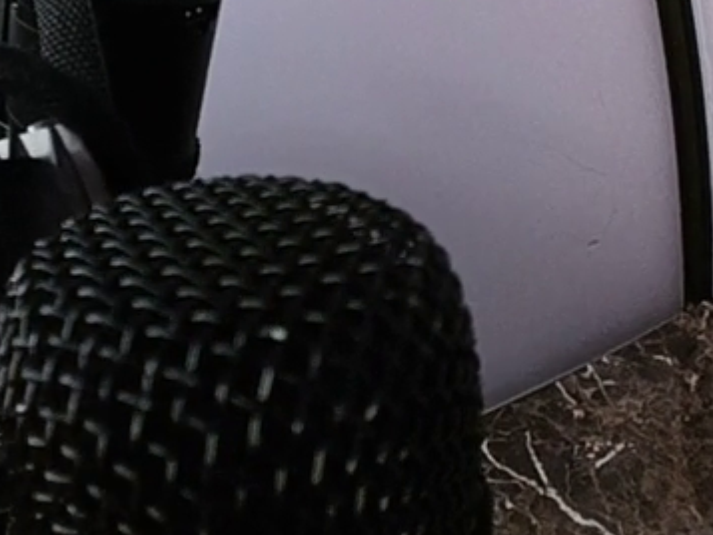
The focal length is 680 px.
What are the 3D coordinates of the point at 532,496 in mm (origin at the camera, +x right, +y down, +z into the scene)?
(164, 209, 594)

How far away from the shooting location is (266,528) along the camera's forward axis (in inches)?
2.22

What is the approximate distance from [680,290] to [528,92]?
0.36 metres

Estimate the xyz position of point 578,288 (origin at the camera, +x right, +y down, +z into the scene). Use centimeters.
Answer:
(25.6, 2.8, 76.6)

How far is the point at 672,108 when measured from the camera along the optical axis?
730 millimetres

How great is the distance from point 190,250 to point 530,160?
2.180 ft

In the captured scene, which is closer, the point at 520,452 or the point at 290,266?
the point at 290,266

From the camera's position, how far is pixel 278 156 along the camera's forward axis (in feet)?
1.98

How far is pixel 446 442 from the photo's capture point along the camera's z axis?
66 millimetres

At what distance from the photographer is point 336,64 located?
0.59 m

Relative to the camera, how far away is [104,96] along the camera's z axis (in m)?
0.15

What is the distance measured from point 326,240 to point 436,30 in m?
0.59

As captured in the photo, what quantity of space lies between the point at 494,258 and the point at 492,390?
163 mm

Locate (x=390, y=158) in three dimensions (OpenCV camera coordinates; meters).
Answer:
(0.032, -0.101, 0.636)

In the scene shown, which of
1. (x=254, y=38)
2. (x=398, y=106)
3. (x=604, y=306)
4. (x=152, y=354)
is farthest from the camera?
(x=604, y=306)

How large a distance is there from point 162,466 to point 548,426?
2.193 ft

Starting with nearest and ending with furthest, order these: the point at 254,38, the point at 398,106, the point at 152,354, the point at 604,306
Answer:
the point at 152,354 < the point at 254,38 < the point at 398,106 < the point at 604,306

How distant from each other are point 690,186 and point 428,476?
80.1cm

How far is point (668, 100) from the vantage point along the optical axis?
724 mm

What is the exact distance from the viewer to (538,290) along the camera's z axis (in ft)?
2.45

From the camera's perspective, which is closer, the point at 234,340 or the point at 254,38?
the point at 234,340

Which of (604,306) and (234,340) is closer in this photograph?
(234,340)

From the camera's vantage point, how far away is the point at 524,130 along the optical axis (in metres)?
0.67
